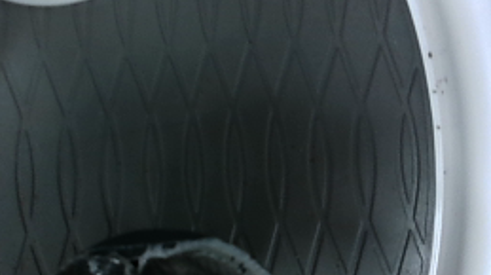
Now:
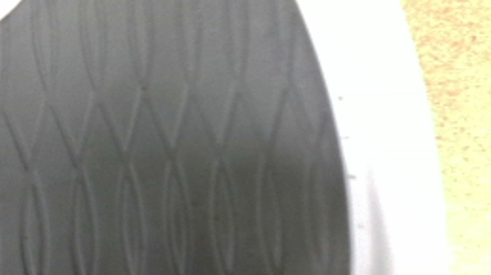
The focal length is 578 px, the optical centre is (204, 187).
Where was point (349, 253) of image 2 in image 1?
[433, 196]
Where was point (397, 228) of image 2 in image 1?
[481, 172]
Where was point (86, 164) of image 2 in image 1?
[198, 108]
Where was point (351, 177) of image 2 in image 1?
[438, 127]
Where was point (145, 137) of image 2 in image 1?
[251, 86]
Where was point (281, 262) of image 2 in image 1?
[370, 202]
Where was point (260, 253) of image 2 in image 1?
[351, 193]
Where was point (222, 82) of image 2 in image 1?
[322, 38]
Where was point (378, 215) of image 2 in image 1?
[463, 160]
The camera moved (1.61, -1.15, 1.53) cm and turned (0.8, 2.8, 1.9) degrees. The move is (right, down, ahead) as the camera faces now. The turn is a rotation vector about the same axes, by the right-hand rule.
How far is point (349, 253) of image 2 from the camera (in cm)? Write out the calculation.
In image 1: (433, 196)
Lens distortion: small
With the camera's turn undone = (433, 196) rotated by (-0.8, -2.8, -1.9) degrees = (401, 197)
Parallax in y = 197 - 253 = -56 px
Pixels from centre = 197 - 187 = 10 px
Depth = (focal length × move down - pixels from centre × move ahead) / parallax = (578 × (-1.15) - 10 × 1.53) / (-56) = (-664.7 - 15.3) / (-56) = -680 / (-56) = 12.1 cm
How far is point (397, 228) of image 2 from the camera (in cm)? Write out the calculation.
In image 1: (481, 172)
Lens distortion: small
With the camera's turn undone = (481, 172) rotated by (-0.8, -2.8, -1.9) degrees = (446, 172)
Parallax in y = 172 - 228 = -56 px
Pixels from centre = 172 - 187 = -15 px
Depth = (focal length × move down - pixels from centre × move ahead) / parallax = (578 × (-1.15) - (-15) × 1.53) / (-56) = (-664.7 - (-22.95)) / (-56) = -641.75 / (-56) = 11.5 cm
